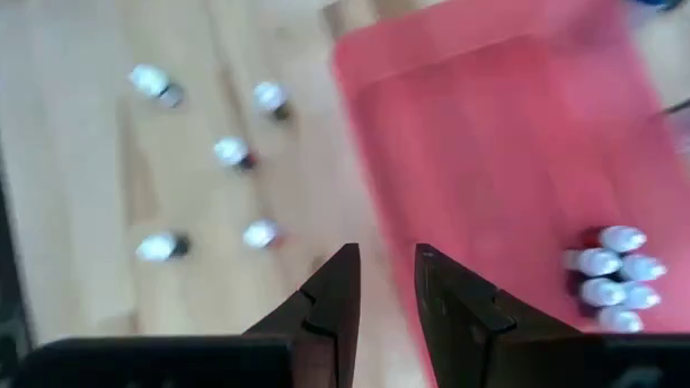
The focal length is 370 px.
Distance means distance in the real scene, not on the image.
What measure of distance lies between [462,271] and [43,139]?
1.312 ft

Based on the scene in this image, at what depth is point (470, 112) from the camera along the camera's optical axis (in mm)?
296

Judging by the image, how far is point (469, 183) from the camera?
0.288 meters

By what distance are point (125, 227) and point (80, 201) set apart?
0.050 meters

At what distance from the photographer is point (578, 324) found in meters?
0.264

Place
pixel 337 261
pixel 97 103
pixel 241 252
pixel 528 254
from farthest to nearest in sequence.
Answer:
pixel 97 103 > pixel 241 252 > pixel 528 254 > pixel 337 261

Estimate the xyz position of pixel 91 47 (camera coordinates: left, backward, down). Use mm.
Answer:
(236, -344, -136)

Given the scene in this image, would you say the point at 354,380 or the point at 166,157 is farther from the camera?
the point at 166,157

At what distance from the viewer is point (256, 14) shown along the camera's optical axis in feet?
1.080

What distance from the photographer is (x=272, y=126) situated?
314 millimetres

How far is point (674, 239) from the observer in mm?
230

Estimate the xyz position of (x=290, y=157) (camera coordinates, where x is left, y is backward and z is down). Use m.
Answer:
(0.046, -0.308, -0.031)

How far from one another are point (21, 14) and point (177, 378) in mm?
474

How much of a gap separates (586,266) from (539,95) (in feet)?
0.454

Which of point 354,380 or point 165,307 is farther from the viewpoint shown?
point 165,307

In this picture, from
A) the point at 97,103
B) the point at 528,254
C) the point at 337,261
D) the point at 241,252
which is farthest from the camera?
the point at 97,103

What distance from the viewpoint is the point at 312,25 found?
321mm

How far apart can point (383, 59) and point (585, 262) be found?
20.7 cm

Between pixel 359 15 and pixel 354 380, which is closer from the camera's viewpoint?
pixel 354 380

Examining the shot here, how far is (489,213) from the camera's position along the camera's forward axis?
11.15 inches

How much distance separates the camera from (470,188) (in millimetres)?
288

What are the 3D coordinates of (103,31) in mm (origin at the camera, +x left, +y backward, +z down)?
(226, -345, -152)

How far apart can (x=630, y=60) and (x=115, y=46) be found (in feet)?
1.356
